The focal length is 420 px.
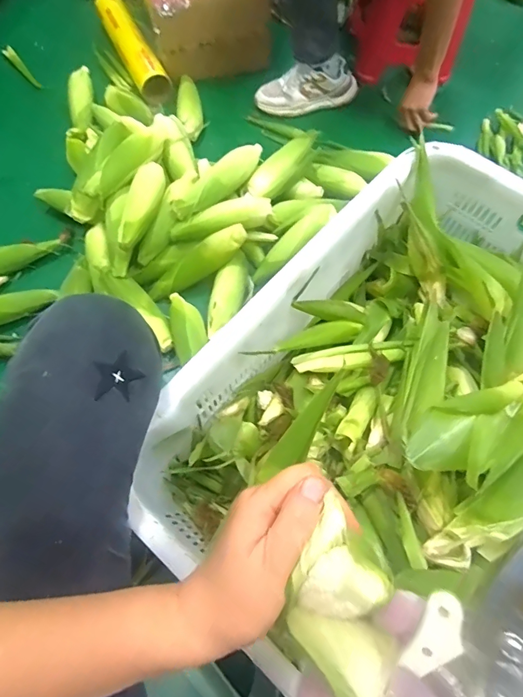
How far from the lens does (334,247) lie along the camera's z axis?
59.1cm

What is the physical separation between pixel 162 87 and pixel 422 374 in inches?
45.74

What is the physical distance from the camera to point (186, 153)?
985mm

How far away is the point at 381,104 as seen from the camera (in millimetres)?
1208

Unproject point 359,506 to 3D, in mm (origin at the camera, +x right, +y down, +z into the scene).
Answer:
(125, 201, 530)

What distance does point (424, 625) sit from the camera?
0.714 ft

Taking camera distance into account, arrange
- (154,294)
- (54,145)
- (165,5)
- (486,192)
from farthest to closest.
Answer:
(54,145) → (165,5) → (154,294) → (486,192)

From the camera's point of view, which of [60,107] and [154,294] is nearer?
[154,294]

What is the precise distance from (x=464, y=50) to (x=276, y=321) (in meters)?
1.243

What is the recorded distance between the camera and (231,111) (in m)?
1.155

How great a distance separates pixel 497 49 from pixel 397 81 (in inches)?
15.43

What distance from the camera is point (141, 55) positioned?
1.095m

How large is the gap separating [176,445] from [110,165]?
63.4 cm

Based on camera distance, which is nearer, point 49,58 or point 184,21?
point 184,21

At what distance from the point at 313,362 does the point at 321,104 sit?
87.6 cm

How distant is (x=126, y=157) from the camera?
872mm

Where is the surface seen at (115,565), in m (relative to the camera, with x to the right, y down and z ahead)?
(-0.134, 0.200, 0.383)

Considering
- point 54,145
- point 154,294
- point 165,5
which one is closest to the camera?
point 154,294

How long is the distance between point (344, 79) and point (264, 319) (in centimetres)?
91.5

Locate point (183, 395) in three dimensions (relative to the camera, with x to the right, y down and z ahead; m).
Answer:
(-0.091, 0.055, 0.485)

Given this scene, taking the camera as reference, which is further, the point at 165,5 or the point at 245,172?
the point at 165,5

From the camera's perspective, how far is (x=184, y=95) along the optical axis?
42.34 inches

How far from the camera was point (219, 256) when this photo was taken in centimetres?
88.2
